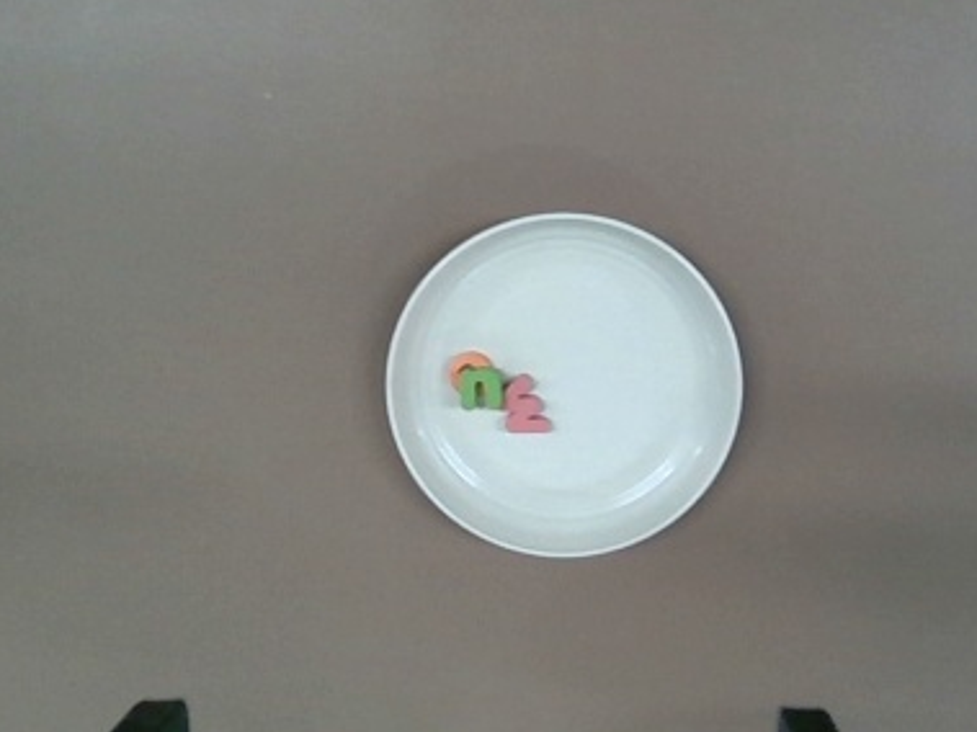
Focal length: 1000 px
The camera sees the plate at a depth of fifty-seven centimetres.
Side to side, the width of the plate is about twenty centimetres.
